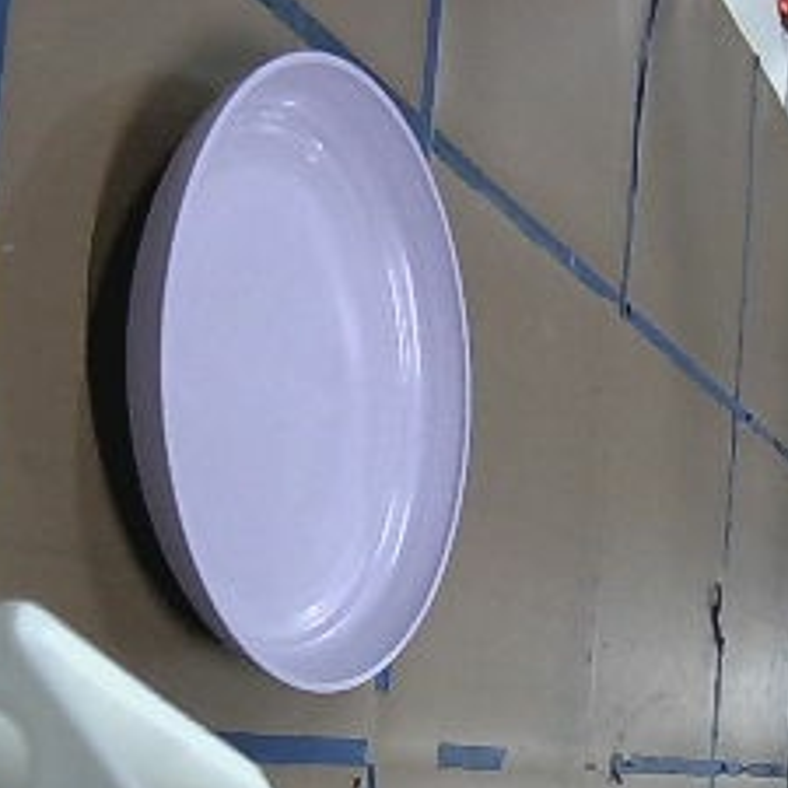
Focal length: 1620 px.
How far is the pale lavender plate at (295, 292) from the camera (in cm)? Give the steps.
Actual size ≈ 19.1 cm
Edges: (297, 54), (297, 684)
Apparent size = 684 - 54 = 630 px
Distance = focal length × actual size / apparent size = 1620 × 19.1 / 630 = 49.1 cm
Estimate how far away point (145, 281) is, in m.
0.43
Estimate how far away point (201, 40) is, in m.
0.48
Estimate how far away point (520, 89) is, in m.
0.70
